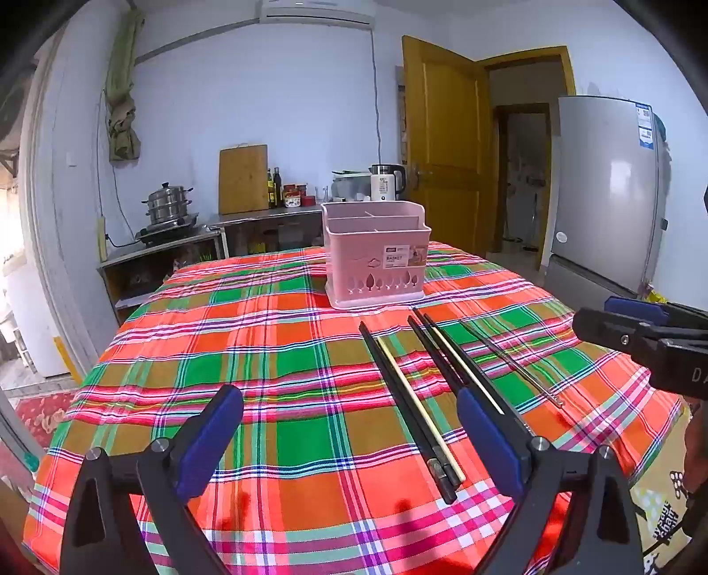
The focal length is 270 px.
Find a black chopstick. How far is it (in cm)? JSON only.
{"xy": [424, 444], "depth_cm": 18.8}
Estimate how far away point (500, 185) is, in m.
2.862
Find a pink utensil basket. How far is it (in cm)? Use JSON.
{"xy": [375, 242], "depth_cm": 35.4}
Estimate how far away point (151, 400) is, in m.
0.217
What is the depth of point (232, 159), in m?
1.410
